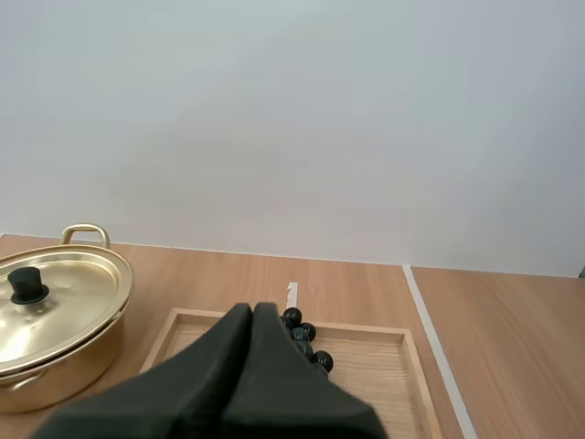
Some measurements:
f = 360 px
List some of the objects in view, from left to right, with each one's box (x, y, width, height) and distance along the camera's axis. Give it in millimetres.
gold pot lid: [0, 224, 133, 153]; 318 mm
wooden tray: [141, 308, 301, 131]; 356 mm

